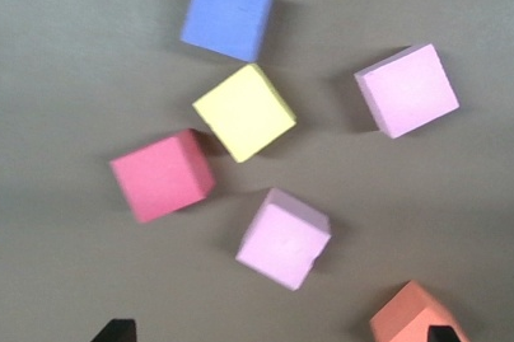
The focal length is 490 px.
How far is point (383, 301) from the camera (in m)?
0.51
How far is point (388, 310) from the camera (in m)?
0.50
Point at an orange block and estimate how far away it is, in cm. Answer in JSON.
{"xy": [401, 323], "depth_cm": 46.5}
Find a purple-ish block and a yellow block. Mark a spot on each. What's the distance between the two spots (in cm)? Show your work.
Purple-ish block: at (288, 234), depth ≈ 43.4 cm
Yellow block: at (242, 109), depth ≈ 41.1 cm
Difference across the image ≈ 11.3 cm
Depth difference = 43.4 - 41.1 = 2.3 cm
Total distance = √(difference across the image² + depth difference²) = √(11.3² + 2.3²) = 11.5 cm
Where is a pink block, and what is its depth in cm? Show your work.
Position in the image: (406, 88)
Edges: (392, 57), (423, 124)
Size in the image = √((423 - 392)² + (124 - 57)²) = 74 px
True size ≈ 6.2 cm
Distance from the camera = focal length · true size / size in the image = 490 · 6.2 / 74 = 41.1 cm
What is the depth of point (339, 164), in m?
0.48
